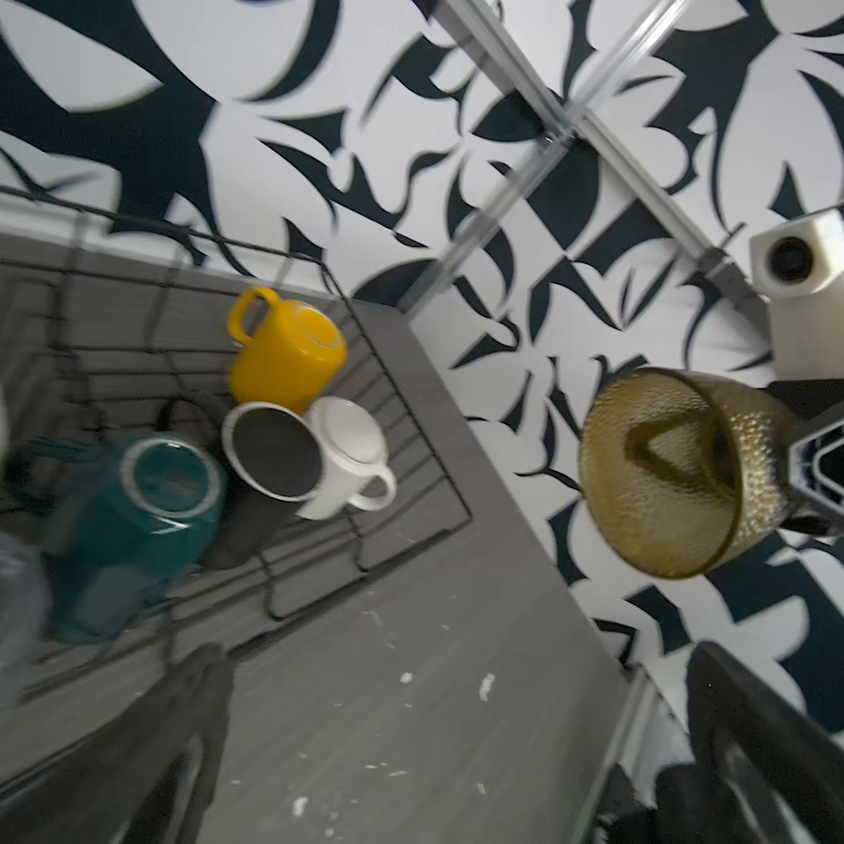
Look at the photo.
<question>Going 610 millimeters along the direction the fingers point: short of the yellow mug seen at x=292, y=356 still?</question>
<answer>No</answer>
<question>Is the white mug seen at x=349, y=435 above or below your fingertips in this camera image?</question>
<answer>Above</answer>
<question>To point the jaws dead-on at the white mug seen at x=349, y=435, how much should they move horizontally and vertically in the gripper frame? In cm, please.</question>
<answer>Left 9 centimeters, then down 13 centimeters</answer>
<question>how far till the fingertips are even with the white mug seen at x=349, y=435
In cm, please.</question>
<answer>31 centimeters</answer>
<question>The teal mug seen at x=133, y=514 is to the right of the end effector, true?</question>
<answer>No</answer>
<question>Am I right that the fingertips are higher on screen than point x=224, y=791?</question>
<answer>Yes</answer>
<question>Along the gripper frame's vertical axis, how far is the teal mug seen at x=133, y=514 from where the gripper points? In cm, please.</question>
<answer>Down 6 centimeters</answer>
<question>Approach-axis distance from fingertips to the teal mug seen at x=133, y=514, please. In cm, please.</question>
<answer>12 centimeters</answer>
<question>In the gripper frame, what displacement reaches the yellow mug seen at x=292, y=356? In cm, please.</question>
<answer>Left 15 centimeters, then down 7 centimeters, then forward 35 centimeters</answer>
